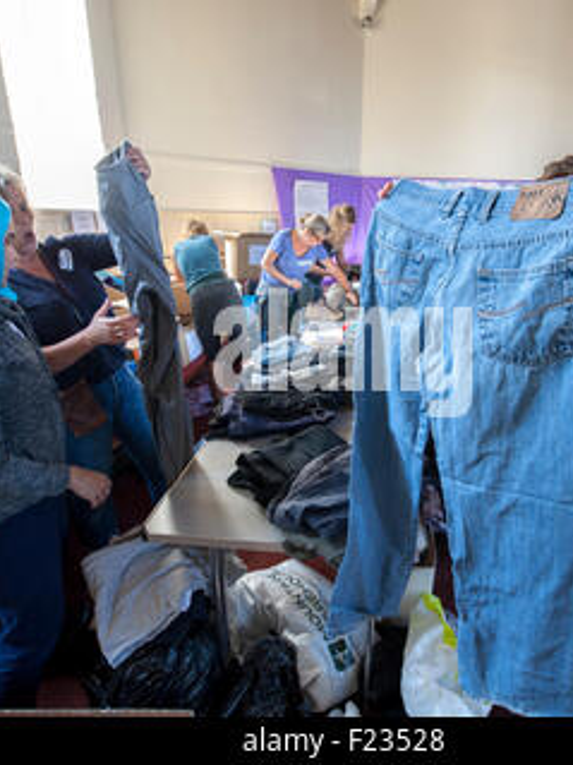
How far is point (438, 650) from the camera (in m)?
1.042
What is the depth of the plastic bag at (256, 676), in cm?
103.5
